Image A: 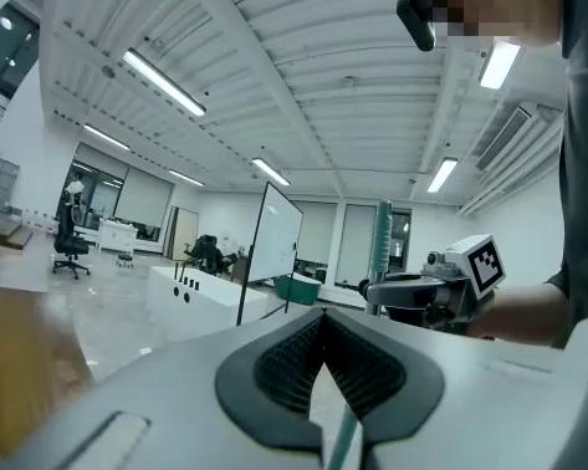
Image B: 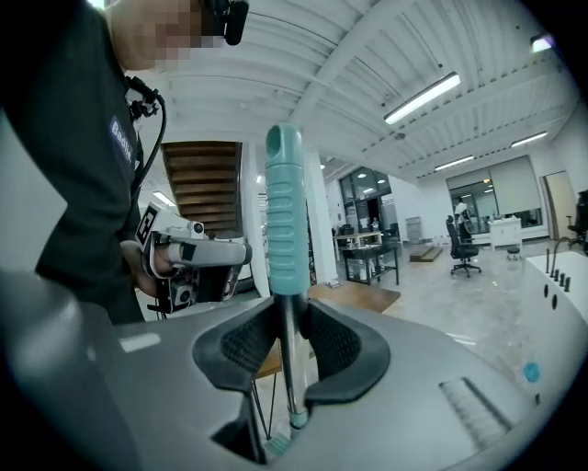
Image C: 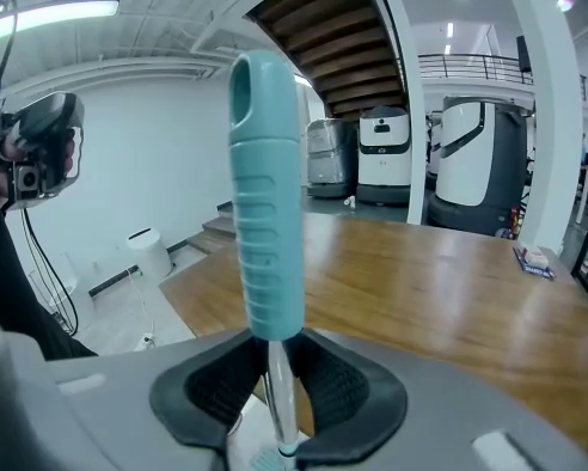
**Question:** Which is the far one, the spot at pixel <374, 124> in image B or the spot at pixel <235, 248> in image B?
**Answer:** The spot at pixel <374, 124> in image B

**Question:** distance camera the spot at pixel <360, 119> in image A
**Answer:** Approximately 2.02 m

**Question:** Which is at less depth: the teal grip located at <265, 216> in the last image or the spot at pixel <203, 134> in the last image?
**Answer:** The teal grip located at <265, 216> in the last image

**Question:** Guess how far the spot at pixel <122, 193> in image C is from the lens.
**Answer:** Approximately 1.69 m

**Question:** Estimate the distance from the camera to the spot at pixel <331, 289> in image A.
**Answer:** Approximately 4.45 m

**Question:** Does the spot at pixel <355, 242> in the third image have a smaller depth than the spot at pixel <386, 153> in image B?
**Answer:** Yes

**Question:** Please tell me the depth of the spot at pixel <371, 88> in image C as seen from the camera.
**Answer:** Approximately 2.12 m

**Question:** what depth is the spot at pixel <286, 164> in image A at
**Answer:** Approximately 3.91 m

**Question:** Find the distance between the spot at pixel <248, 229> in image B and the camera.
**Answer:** Approximately 2.34 m

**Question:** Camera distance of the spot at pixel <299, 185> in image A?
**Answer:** Approximately 4.66 m

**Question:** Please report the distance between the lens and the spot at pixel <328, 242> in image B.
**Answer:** Approximately 1.96 m

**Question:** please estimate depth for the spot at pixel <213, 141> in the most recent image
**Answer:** Approximately 2.60 m

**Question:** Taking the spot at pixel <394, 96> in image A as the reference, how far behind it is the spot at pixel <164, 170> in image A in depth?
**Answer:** Approximately 3.36 m

